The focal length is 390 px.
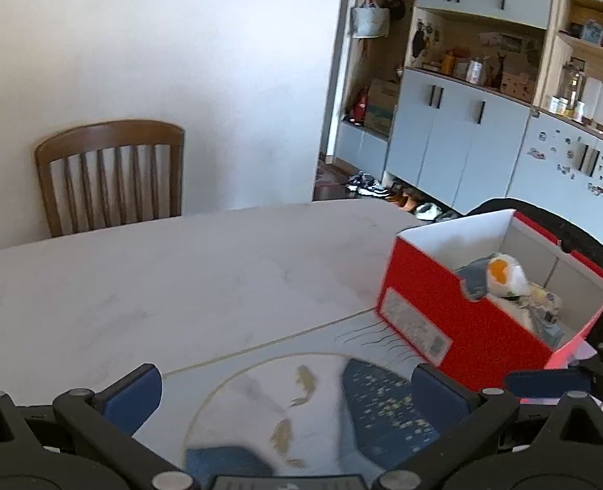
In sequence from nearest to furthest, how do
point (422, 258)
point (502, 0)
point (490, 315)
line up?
point (490, 315)
point (422, 258)
point (502, 0)

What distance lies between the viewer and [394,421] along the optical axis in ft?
1.06

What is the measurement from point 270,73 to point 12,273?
1.04 meters

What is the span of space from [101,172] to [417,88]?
6.921 ft

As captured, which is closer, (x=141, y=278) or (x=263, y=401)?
(x=263, y=401)

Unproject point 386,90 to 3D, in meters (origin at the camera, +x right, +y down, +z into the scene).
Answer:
(0.626, -1.141, 2.653)

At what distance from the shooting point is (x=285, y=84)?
1.26 m

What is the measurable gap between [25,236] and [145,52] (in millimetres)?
676

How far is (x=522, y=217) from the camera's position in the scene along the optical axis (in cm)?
53.2

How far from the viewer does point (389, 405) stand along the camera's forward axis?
1.112 feet

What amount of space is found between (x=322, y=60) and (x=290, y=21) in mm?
200

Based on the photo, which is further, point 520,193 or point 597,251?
point 520,193

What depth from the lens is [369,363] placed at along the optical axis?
385 millimetres

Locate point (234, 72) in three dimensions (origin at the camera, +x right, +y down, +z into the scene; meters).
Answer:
(-0.208, -0.555, 1.147)

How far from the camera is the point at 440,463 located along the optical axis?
0.06 meters

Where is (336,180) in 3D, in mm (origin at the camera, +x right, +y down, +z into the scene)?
(274, -508, 3033)

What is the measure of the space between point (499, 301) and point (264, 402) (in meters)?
0.26

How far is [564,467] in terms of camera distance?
5.1cm

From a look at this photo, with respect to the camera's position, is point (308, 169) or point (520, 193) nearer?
point (308, 169)

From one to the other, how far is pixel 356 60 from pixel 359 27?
29.7 cm

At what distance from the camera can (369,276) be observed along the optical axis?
0.53m

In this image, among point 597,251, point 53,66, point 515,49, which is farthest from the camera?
point 515,49

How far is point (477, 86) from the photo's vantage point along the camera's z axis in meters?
2.01
